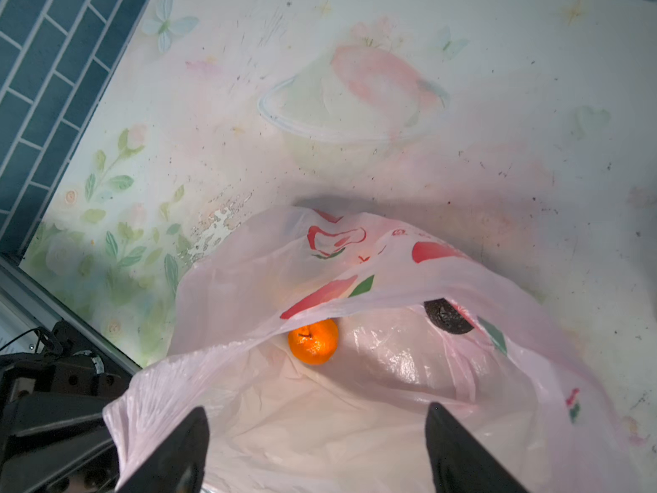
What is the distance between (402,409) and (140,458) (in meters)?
0.292

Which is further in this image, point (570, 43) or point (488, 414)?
point (570, 43)

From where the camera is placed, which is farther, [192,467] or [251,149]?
[251,149]

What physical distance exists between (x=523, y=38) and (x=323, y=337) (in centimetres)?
45.8

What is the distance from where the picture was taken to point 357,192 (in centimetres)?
40.6

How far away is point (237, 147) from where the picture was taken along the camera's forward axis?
17.58 inches

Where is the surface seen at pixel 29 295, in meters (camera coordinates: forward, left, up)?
(0.453, 0.522, -0.079)

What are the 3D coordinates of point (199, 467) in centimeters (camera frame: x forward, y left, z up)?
(8.3, 4.0, -6.3)

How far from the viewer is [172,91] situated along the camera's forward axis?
19.04 inches

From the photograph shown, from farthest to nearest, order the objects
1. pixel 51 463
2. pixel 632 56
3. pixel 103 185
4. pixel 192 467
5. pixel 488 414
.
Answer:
pixel 103 185, pixel 632 56, pixel 488 414, pixel 51 463, pixel 192 467

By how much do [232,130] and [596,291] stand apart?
521mm

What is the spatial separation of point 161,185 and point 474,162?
47.4 centimetres

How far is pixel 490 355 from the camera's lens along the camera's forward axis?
1.106 ft

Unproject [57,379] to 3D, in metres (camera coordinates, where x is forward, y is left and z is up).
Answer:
(0.147, 0.153, -0.070)

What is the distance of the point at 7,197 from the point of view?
0.471m

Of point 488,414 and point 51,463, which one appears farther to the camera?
point 488,414

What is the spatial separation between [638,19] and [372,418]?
57.3cm

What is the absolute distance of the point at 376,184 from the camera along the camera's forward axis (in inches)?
15.91

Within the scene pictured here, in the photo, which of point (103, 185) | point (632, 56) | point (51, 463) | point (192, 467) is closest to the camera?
point (192, 467)

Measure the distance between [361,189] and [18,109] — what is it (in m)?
0.583

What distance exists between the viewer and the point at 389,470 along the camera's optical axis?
0.337 meters

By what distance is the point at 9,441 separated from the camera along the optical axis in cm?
12.6

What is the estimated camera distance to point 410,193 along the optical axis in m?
0.395
